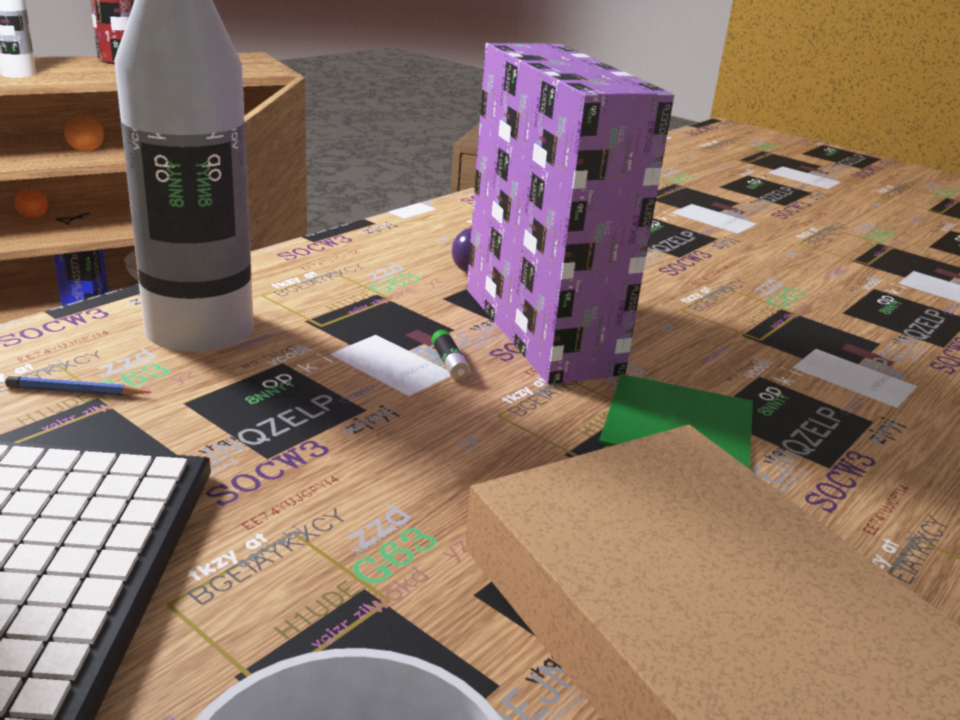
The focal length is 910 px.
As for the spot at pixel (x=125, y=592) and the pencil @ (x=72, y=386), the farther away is the pencil @ (x=72, y=386).
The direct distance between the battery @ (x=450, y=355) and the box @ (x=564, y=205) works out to 13.0 centimetres.
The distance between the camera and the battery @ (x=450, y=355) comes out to 62.4 centimetres.
